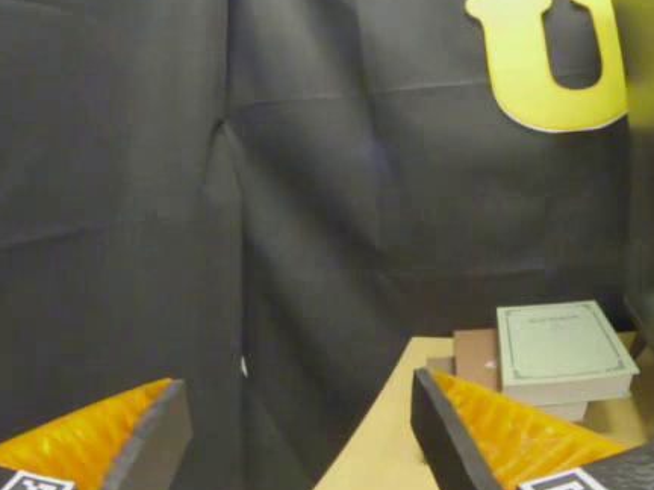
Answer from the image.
(1) Along the viewing direction, how far away is point [70, 5]? A rough figure will do.
Solution: 591 millimeters
(2) Hey, which is nearer the camera, point [538, 313] or point [35, 34]?
Solution: point [35, 34]
(3) Report the depth value at point [28, 195]. A rough figure will do.
Solution: 577 millimeters
(4) Give me the direct distance from point [538, 313] to point [214, 232]. A rough figure will do.
Solution: 645 millimeters
